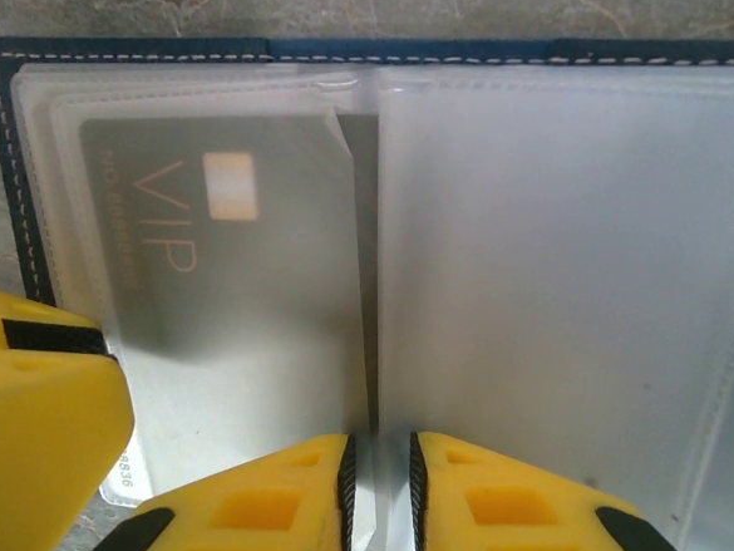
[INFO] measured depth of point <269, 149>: 0.083 m
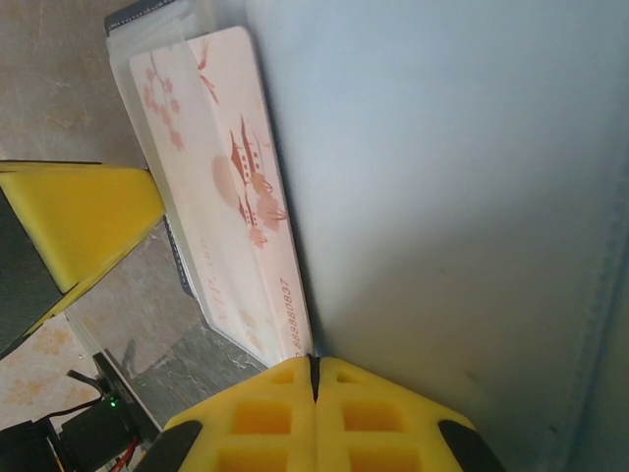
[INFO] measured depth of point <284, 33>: 0.071 m
